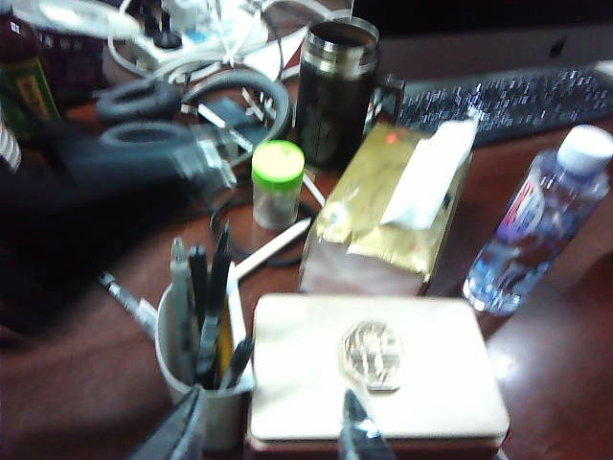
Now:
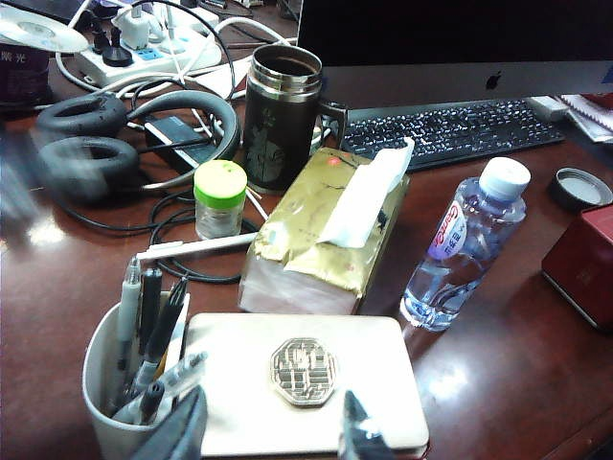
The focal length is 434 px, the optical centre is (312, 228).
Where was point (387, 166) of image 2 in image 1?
[453, 141]
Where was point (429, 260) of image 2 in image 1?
[497, 240]
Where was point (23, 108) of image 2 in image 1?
[82, 96]
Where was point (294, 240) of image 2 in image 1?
[356, 221]
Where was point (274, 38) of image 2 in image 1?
[319, 14]
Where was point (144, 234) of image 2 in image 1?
[203, 218]
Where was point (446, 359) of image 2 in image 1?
[514, 344]
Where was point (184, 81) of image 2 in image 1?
[233, 63]
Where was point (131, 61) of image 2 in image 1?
[181, 45]
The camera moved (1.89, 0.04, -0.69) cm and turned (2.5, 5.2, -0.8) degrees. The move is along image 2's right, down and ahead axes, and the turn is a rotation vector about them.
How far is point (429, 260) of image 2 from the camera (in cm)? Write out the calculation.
In image 1: (497, 240)
Lens distortion: small
Without the rotation = (497, 240) rotated by (-2.5, -5.2, 0.8) degrees = (452, 261)
Shift in x = 452 - 429 = 23 px
Pixels from centre = 452 - 312 = 140 px
Depth = (focal length × move right - pixels from centre × move ahead) / shift = (434 × 1.89 - 140 × (-0.69)) / 23 = (820.26 - (-96.6)) / 23 = 916.86 / 23 = 39.9 cm
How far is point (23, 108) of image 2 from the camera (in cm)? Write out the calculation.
In image 1: (82, 96)
Lens distortion: small
Without the rotation = (82, 96) rotated by (-2.5, -5.2, 0.8) degrees = (34, 106)
Shift in x = 34 - 23 = 11 px
Pixels from centre = 34 - 312 = -278 px
Depth = (focal length × move right - pixels from centre × move ahead) / shift = (434 × 1.89 - (-278) × (-0.69)) / 11 = (820.26 - 191.82) / 11 = 628.44 / 11 = 57.1 cm
